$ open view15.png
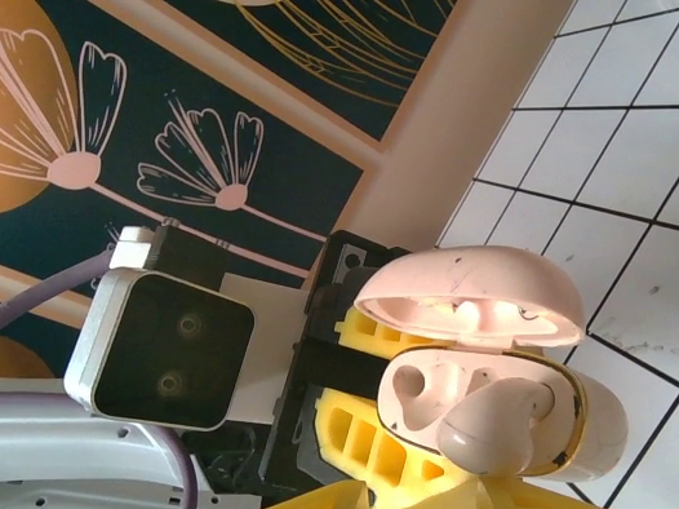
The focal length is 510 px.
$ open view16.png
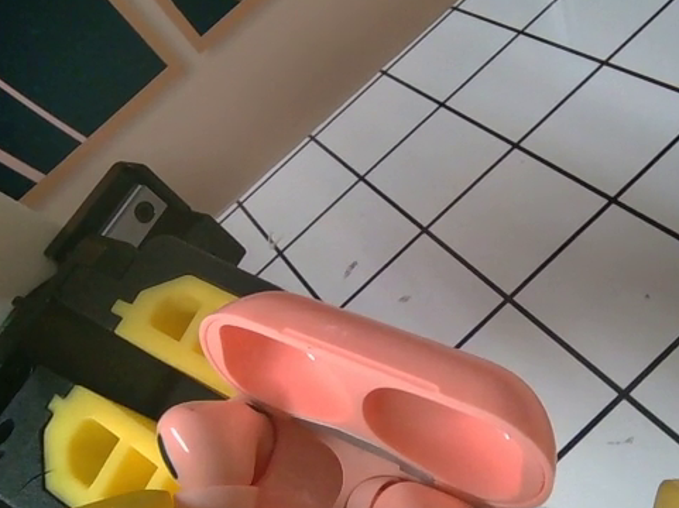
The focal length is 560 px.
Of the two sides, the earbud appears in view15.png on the right.
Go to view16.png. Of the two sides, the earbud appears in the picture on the left.
